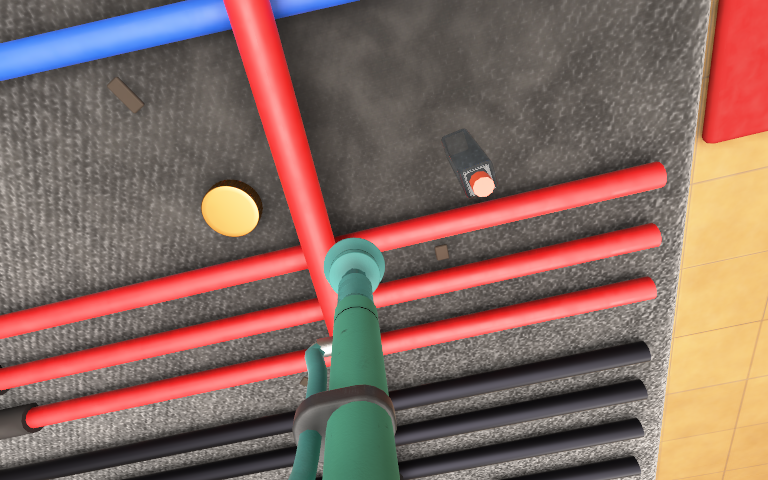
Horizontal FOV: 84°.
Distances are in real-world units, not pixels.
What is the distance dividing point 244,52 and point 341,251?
0.613ft

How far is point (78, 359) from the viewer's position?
0.495 m

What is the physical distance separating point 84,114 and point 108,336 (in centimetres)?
26.4

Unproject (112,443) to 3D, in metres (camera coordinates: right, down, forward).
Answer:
(-0.379, 0.284, 0.600)

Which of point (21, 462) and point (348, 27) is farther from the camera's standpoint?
point (21, 462)

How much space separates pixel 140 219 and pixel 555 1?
43.3 cm

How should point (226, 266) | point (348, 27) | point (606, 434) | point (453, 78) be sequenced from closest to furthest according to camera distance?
point (348, 27)
point (453, 78)
point (226, 266)
point (606, 434)

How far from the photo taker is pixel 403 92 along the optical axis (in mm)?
384

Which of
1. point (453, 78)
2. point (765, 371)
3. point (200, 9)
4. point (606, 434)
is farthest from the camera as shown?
point (765, 371)

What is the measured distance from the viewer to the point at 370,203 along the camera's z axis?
43.6 cm

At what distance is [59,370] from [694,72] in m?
0.728

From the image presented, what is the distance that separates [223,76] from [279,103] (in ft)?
0.266

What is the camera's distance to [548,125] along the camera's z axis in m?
0.404

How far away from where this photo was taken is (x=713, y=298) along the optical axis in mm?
1440

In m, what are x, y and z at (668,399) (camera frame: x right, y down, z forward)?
(1.113, 0.624, 1.681)

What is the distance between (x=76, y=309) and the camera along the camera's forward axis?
17.99 inches

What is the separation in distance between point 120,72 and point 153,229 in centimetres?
15.2

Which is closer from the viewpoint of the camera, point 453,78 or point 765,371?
point 453,78

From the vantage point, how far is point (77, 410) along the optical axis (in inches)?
20.94

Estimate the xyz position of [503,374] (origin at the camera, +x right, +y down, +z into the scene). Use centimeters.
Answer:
(15.0, 16.9, 54.0)

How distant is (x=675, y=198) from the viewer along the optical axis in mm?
446

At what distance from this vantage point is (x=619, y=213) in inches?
17.80

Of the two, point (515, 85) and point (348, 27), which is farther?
point (515, 85)
